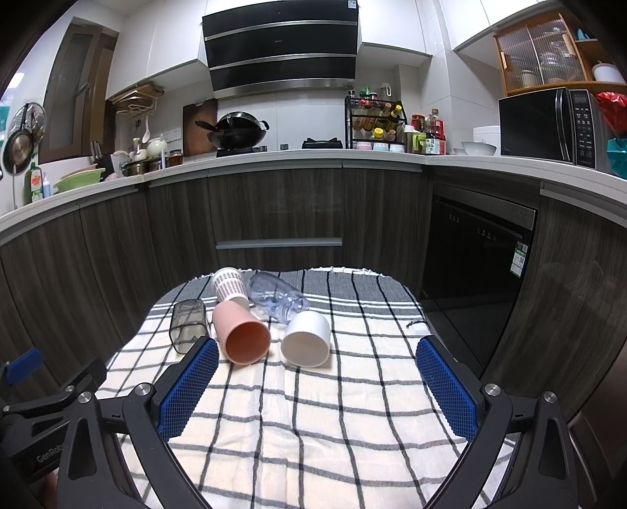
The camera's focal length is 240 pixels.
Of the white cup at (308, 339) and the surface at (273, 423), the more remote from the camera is the white cup at (308, 339).
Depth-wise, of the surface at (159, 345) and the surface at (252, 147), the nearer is the surface at (159, 345).
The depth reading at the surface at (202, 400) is 26.2cm.
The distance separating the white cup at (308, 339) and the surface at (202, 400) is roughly 17.2cm.
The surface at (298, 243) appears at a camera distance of 108.6cm.
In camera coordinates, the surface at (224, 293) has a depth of 44.1cm.
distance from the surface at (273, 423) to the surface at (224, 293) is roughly 27.3cm
